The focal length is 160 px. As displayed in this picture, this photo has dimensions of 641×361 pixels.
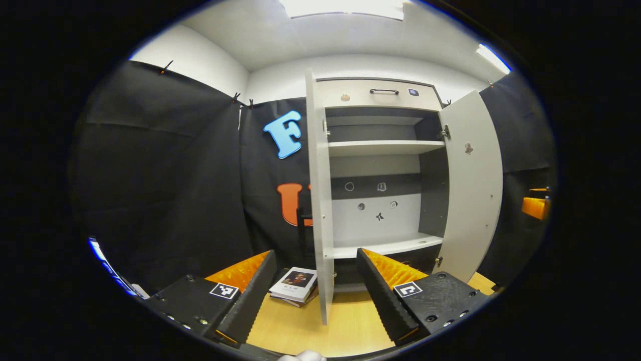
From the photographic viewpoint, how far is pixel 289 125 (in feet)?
2.82

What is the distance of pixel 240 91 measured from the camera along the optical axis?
1300 millimetres

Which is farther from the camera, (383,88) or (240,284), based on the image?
(383,88)

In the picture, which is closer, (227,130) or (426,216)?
(426,216)

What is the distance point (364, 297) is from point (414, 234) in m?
0.37

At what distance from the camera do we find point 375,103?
0.40 metres

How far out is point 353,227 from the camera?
26.66 inches

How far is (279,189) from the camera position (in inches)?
34.11

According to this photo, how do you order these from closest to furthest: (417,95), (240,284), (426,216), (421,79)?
1. (240,284)
2. (417,95)
3. (426,216)
4. (421,79)

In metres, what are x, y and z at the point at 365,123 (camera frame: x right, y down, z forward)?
(0.195, -0.284, 0.607)

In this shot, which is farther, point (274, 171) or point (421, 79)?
point (421, 79)

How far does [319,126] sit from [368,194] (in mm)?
480

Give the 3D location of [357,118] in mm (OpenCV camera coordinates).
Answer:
(143, -270, 531)

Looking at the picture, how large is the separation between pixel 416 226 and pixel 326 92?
0.73 meters

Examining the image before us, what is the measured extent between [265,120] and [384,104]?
734 mm

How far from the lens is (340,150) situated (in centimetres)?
51.0

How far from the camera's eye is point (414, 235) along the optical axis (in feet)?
1.87

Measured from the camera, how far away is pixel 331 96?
41.4cm

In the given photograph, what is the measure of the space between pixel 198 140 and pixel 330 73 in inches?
53.01

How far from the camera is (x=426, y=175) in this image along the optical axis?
563 mm

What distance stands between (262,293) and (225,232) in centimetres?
84.2

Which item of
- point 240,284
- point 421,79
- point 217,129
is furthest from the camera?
point 421,79

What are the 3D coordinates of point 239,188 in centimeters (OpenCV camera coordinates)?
(-47.5, 3.6, 87.9)
